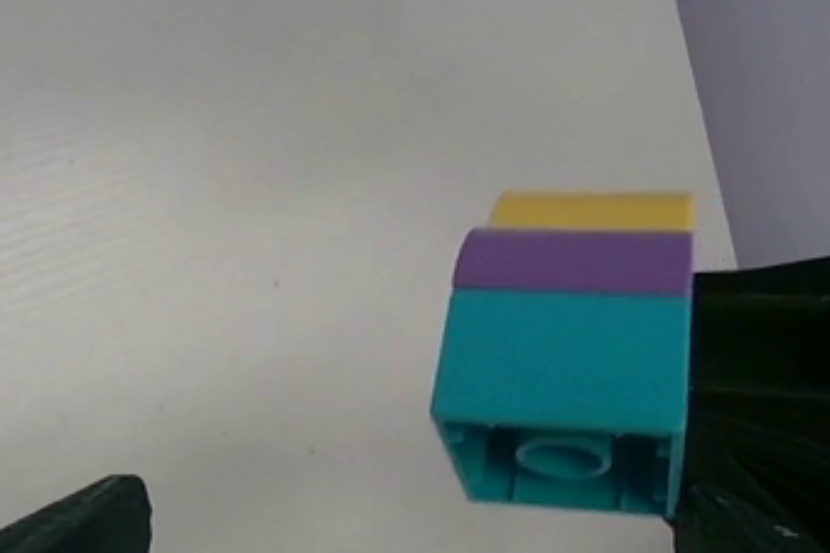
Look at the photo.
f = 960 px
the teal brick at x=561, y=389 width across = 31 millimeters.
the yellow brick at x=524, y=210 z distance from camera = 149 millimeters.
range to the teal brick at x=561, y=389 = 119 millimeters.
